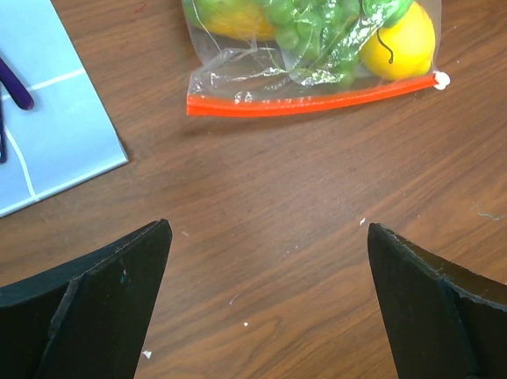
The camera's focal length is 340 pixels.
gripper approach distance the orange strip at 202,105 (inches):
4
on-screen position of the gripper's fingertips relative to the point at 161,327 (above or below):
above
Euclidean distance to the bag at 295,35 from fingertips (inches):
6
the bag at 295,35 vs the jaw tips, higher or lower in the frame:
higher
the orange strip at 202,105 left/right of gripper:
left
